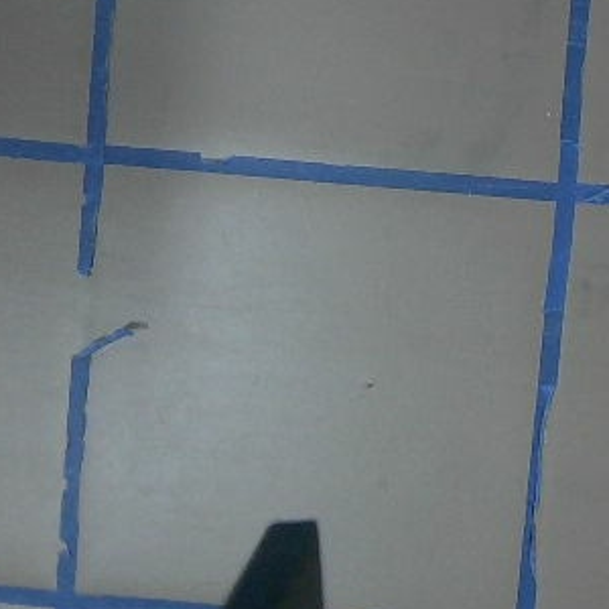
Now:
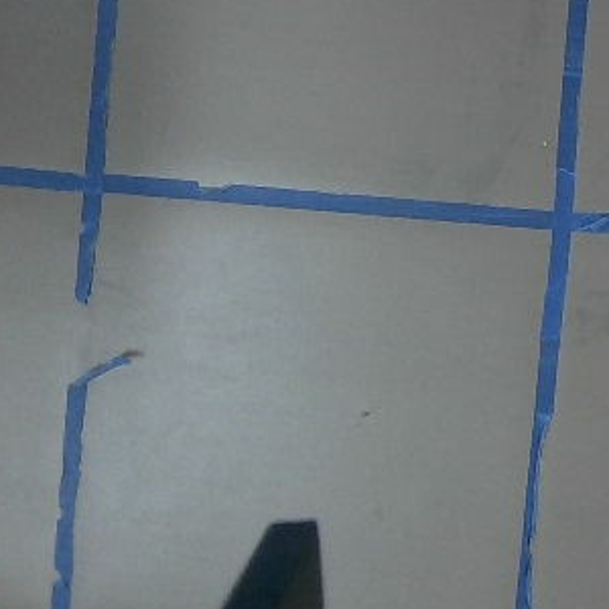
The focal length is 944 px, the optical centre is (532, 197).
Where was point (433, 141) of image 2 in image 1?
[436, 111]
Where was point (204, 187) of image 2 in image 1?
[205, 159]
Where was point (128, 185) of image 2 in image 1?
[130, 157]
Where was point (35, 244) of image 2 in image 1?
[37, 216]
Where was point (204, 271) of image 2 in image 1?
[206, 242]
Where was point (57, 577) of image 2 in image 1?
[63, 547]
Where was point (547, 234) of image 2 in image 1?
[551, 206]
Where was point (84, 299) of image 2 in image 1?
[86, 270]
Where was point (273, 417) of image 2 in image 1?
[276, 388]
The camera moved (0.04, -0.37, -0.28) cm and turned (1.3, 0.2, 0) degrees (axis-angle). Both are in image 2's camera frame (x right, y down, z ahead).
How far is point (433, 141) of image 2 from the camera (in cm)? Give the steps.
In image 1: (436, 111)
Lens distortion: small
Without the rotation = (436, 111) rotated by (-1.3, -0.2, 0) degrees = (433, 133)
Disparity in y = 133 - 141 = -8 px, too small to triangulate
Depth ≈ 49.4 cm
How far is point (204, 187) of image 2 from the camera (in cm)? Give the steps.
In image 1: (205, 159)
Lens distortion: small
Without the rotation = (205, 159) rotated by (-1.3, -0.2, 0) degrees = (202, 180)
Disparity in y = 180 - 187 = -7 px, too small to triangulate
Depth ≈ 49.4 cm
